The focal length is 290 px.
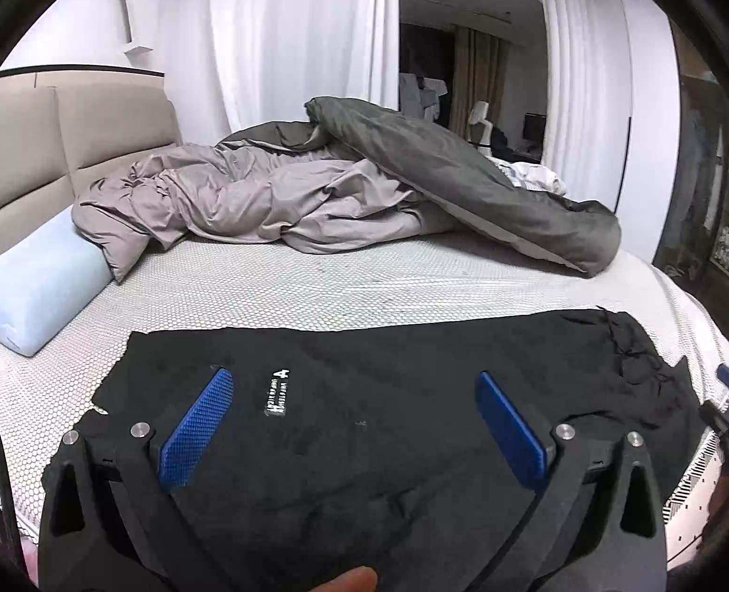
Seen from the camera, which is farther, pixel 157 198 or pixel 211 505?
pixel 157 198

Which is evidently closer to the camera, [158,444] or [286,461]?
[158,444]

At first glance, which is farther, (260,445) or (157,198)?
(157,198)

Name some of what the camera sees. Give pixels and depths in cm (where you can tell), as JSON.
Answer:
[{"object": "rumpled grey sheet", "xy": [248, 201], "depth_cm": 75.2}, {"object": "beige headboard", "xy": [54, 144]}, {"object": "small white label", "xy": [277, 392], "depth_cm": 37.2}, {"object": "dark grey duvet", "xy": [479, 177]}, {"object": "light blue pillow", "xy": [36, 290]}, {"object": "white textured mattress", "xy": [314, 290]}]

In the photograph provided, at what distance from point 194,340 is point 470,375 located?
18.11 inches

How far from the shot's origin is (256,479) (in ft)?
0.843

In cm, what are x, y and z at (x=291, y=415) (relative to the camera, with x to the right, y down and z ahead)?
(-9.4, 15.5, 34.5)

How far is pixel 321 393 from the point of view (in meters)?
0.384

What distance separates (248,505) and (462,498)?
225 mm

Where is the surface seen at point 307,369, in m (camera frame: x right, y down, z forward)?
(-0.084, 0.110, 0.419)

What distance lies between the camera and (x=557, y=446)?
0.063m

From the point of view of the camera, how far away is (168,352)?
15.62 inches

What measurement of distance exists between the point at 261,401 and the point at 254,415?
0.025 metres

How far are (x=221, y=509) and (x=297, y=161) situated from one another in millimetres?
1146

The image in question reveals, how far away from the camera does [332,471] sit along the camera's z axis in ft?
0.923

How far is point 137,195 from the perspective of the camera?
0.651 meters

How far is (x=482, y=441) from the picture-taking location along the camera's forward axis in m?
0.318

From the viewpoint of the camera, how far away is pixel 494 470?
0.893ft
